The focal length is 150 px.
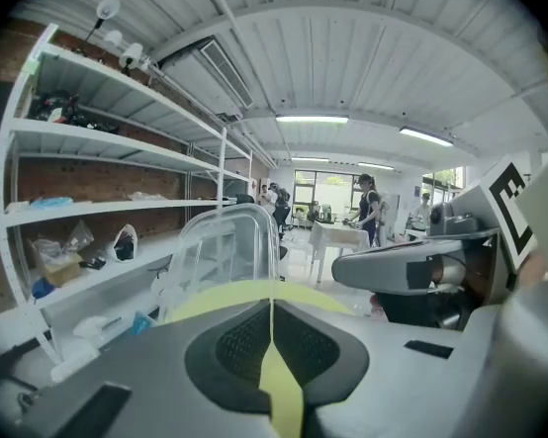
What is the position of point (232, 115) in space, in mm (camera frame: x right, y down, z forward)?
(-725, -1895, 2382)

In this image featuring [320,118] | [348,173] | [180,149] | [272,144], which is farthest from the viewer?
[348,173]

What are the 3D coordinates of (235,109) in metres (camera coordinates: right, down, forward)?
(-0.618, -1.847, 2.170)

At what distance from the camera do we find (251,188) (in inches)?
121.56

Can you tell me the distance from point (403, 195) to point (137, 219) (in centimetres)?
834.0

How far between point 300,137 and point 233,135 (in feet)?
6.427

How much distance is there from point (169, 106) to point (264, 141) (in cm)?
387.1

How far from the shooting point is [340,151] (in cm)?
432.5

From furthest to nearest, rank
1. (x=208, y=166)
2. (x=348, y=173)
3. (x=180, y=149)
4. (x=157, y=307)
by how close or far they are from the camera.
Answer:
(x=348, y=173)
(x=180, y=149)
(x=208, y=166)
(x=157, y=307)

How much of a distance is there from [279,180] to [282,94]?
3807 millimetres

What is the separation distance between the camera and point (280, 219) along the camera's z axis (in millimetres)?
2795

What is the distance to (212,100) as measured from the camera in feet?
6.128

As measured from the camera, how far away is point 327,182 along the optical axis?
5607 mm

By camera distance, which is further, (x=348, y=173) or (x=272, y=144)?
(x=348, y=173)

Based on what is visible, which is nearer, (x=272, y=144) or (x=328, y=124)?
(x=328, y=124)

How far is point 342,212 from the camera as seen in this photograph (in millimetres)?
5601

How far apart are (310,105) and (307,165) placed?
327.0 cm

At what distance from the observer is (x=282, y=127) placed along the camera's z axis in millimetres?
3487

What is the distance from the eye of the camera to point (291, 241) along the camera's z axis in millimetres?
4247

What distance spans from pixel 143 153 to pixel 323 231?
2095 mm

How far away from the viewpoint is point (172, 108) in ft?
3.165

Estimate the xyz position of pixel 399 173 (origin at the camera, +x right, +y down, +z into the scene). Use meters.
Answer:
(5.425, -2.045, 5.360)

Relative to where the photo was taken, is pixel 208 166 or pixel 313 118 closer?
pixel 208 166
